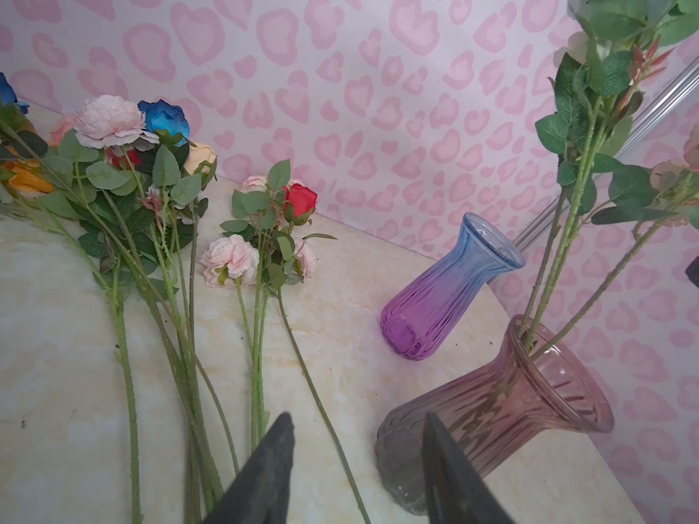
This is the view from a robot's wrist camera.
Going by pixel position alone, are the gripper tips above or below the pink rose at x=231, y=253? below
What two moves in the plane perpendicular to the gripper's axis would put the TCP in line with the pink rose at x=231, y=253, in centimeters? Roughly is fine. 15 cm left, then 7 cm down
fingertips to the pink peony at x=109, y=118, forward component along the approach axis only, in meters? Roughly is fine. 0.29 m
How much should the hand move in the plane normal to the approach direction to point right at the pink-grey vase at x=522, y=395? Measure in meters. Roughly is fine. 0.13 m right, then 0.10 m down
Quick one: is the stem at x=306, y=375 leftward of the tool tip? yep
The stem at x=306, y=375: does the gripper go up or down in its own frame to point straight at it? down
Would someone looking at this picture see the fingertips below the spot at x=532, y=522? nope
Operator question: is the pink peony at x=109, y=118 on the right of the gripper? nope
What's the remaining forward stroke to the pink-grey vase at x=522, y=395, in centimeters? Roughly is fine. 10 cm
